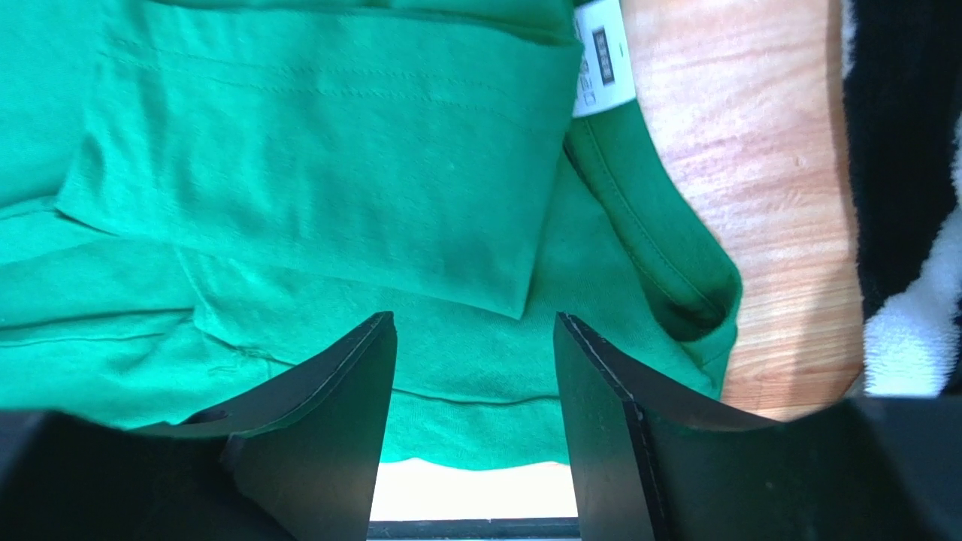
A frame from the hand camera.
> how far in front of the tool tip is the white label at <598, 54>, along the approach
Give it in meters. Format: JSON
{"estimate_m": 0.057}
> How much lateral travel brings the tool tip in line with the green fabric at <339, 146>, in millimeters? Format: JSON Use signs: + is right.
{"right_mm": -44}
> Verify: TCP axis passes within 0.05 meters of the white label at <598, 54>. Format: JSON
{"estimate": false}
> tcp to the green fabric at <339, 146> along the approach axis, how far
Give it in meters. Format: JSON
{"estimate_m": 0.050}
